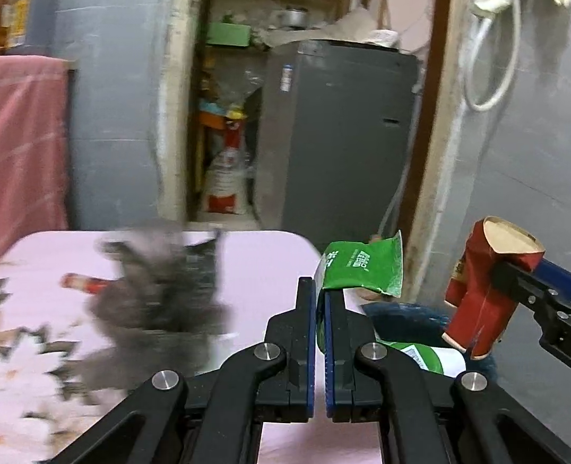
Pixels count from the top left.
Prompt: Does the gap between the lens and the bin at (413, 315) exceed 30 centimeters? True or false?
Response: True

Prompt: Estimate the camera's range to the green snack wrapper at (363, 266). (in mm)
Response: 125 millimeters

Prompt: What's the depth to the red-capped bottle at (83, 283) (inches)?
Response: 12.3 inches

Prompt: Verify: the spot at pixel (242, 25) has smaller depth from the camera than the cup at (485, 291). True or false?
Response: False

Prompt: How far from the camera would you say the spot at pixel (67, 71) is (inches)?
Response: 20.5 inches

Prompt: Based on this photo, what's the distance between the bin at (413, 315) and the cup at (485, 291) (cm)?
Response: 36.1 centimeters

